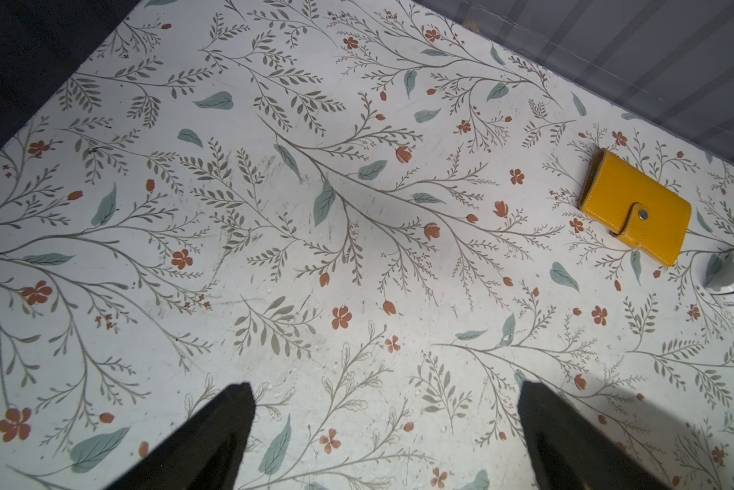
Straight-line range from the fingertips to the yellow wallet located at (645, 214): 0.321 meters.
